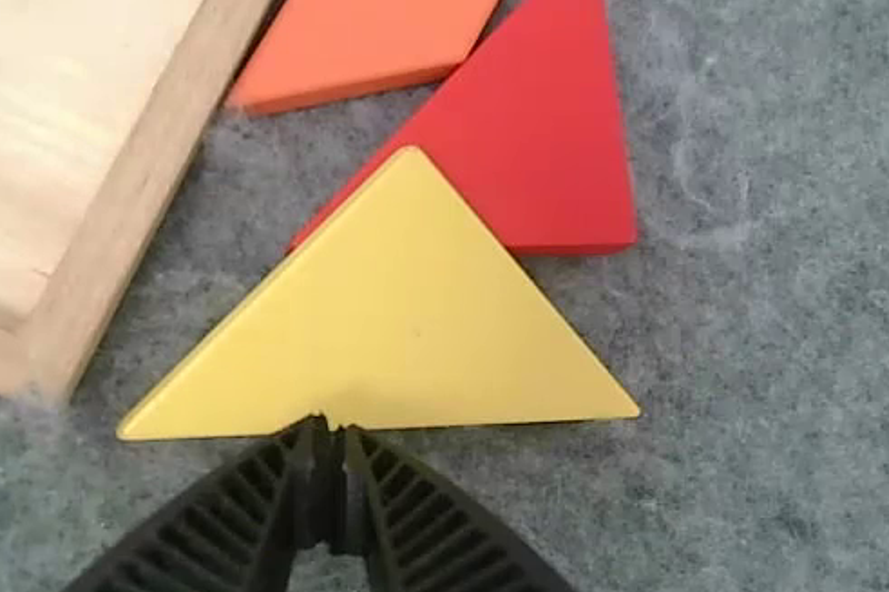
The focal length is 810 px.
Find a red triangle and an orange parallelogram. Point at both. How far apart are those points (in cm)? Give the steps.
Red triangle: at (531, 125), depth ≈ 16.0 cm
Orange parallelogram: at (381, 17), depth ≈ 15.6 cm
Difference in the image plane ≈ 3.5 cm
Depth difference = 16.0 - 15.6 = 0.4 cm
Total distance = sqrt(difference in the image plane^2 + depth difference^2) = sqrt(3.5^2 + 0.4^2) = 3.5 cm
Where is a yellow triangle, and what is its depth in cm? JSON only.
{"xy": [386, 317], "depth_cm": 14.0}
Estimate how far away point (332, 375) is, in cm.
13.6
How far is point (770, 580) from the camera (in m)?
0.17
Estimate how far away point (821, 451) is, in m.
0.18
